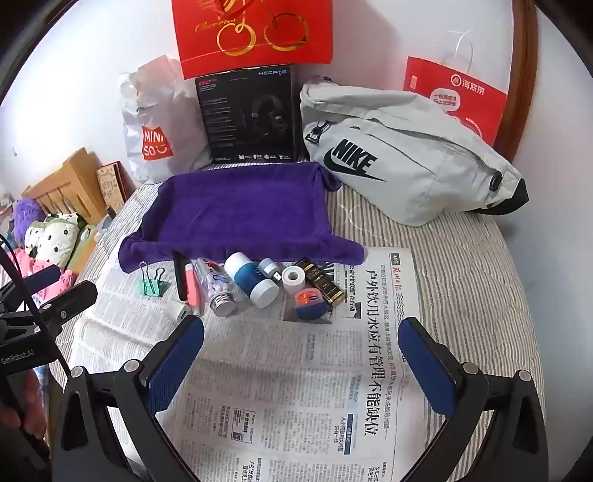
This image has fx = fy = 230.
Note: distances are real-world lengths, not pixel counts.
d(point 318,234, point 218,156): 0.373 m
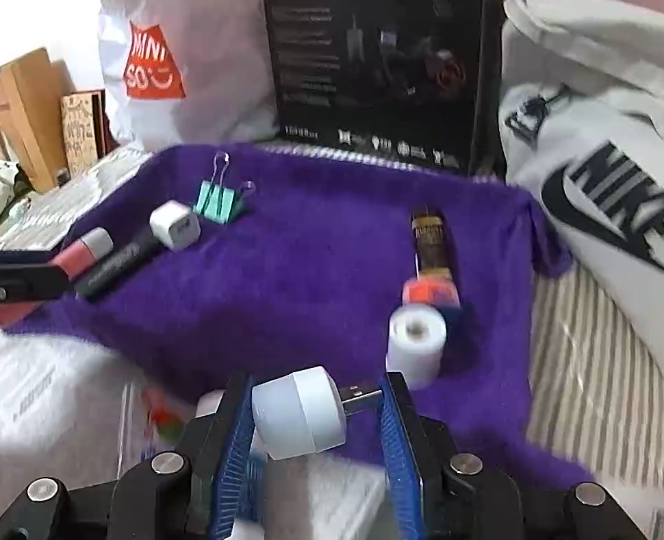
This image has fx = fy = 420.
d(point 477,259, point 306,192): 0.154 m
